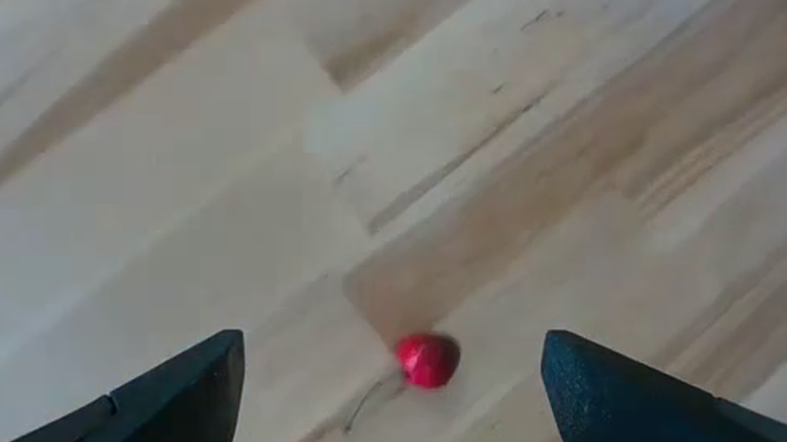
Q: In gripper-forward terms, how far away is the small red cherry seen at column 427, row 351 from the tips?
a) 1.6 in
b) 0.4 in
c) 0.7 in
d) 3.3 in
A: d) 3.3 in
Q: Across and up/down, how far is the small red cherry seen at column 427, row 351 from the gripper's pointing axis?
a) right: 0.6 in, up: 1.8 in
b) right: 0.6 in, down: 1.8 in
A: b) right: 0.6 in, down: 1.8 in
